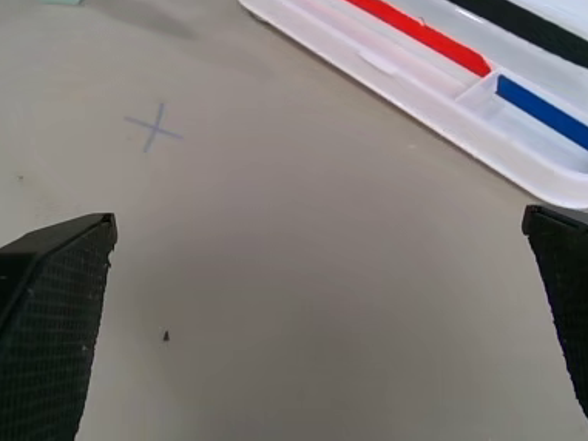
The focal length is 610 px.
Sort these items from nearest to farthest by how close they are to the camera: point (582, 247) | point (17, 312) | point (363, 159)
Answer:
point (17, 312), point (582, 247), point (363, 159)

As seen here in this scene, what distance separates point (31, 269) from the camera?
7.3 centimetres

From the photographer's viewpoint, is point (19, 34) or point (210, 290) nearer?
point (210, 290)

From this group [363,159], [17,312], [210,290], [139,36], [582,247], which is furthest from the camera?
[139,36]

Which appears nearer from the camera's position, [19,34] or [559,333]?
[559,333]

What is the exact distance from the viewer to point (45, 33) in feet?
0.951

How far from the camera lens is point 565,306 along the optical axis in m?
0.092

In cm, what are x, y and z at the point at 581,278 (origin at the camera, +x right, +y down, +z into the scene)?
(4.0, 0.8, 8.8)

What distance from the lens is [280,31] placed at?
299 millimetres

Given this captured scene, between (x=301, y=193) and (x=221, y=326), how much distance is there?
0.210 ft

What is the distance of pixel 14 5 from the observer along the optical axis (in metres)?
0.303

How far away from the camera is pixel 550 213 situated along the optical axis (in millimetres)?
99

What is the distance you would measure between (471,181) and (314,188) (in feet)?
0.205

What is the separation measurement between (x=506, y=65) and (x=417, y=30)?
45 mm

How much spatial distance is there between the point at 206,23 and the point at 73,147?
100mm

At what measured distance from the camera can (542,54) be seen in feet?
0.950

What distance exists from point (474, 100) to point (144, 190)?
0.459 ft

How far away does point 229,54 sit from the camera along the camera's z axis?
11.27 inches

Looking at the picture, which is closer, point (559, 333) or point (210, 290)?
point (559, 333)

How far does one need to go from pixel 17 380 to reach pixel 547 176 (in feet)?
0.681

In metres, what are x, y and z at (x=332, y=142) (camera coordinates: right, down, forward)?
(0.016, -0.033, 0.254)

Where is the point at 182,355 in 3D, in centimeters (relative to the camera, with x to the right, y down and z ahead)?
(-3.4, 4.2, 19.1)

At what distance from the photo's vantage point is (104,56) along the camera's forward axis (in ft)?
0.923
